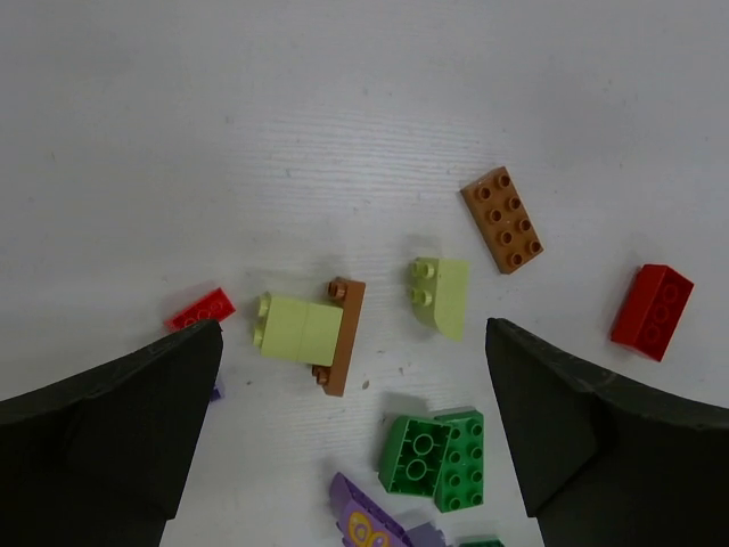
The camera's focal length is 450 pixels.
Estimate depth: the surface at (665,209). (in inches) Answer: 13.2 inches.
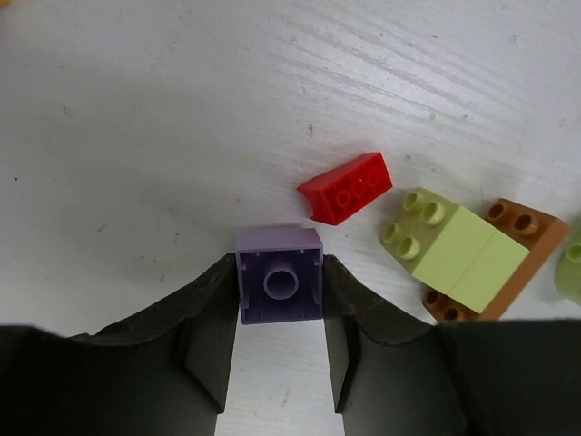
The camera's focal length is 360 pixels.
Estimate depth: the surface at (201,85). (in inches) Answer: 5.1 inches.
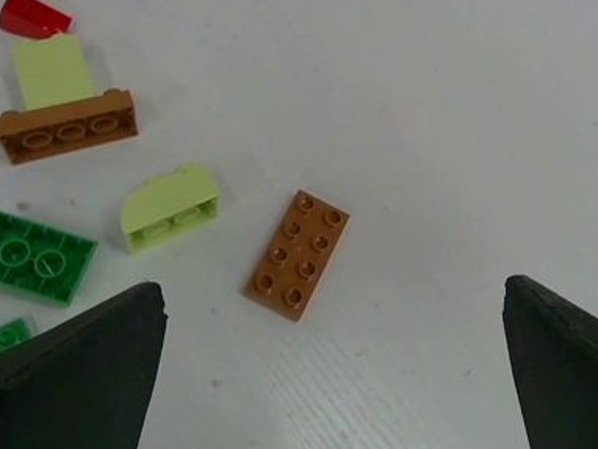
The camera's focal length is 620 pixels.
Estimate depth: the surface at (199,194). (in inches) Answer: 11.8 inches.
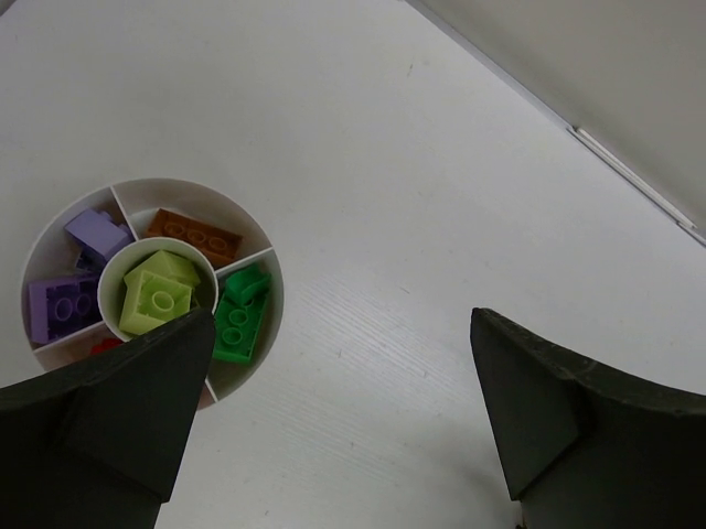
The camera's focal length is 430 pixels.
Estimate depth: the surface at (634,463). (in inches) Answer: 2.5 inches.
